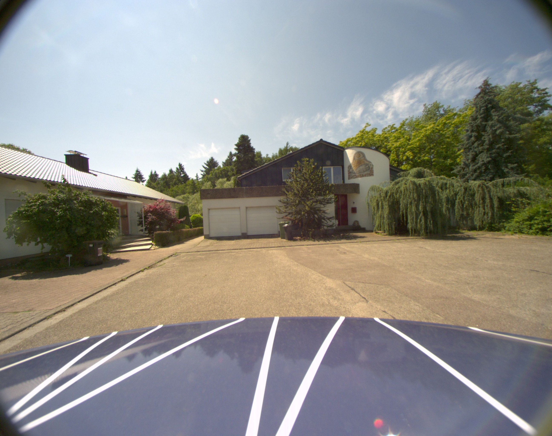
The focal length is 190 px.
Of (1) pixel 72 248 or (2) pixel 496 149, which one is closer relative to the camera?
(1) pixel 72 248

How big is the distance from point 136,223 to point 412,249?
18.6 m

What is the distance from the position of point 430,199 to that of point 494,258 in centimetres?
440

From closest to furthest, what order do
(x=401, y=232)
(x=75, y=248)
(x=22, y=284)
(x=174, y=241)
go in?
(x=22, y=284), (x=75, y=248), (x=401, y=232), (x=174, y=241)

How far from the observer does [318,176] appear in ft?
41.9

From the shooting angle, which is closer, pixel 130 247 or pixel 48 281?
pixel 48 281

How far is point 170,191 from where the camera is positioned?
246ft

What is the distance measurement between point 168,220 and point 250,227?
579 cm

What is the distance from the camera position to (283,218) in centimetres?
1416

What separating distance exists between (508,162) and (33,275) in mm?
37981

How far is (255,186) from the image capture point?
15631 mm

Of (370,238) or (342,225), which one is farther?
(342,225)

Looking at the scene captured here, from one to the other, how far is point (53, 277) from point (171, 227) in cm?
926

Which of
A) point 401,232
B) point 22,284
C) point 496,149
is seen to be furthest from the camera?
point 496,149

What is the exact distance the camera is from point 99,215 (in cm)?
770

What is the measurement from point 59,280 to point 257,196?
399 inches

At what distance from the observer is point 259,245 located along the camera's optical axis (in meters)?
11.1

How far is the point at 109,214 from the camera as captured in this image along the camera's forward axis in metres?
8.19

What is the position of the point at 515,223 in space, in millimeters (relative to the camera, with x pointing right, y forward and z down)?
(12161, 9895, 139)

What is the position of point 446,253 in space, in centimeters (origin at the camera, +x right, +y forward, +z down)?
(621, 709, 123)

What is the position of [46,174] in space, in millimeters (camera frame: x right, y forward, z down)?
(-12147, 10214, -2404)

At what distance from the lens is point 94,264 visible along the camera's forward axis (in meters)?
7.07

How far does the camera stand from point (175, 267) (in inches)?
290
